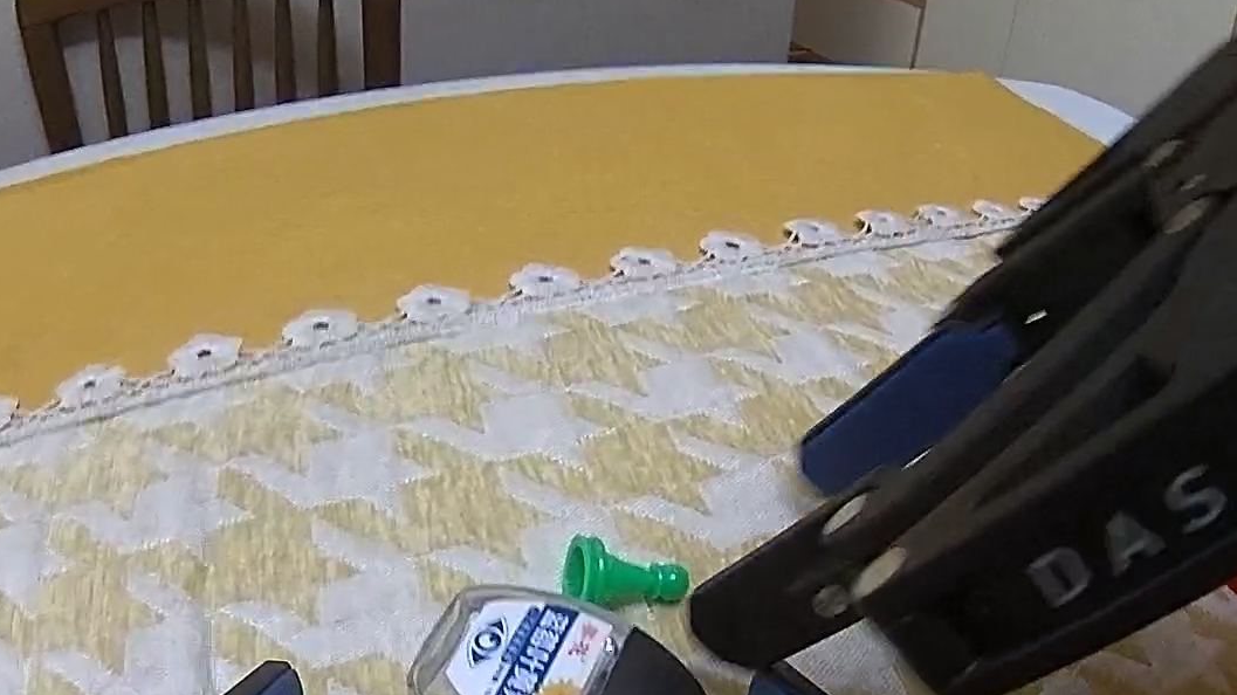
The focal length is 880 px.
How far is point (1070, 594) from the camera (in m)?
0.080
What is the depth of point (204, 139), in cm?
35.5
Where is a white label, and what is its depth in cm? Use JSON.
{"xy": [524, 660], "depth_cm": 15.1}
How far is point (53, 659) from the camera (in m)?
0.164
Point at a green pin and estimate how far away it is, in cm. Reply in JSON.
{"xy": [596, 576], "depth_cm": 17.3}
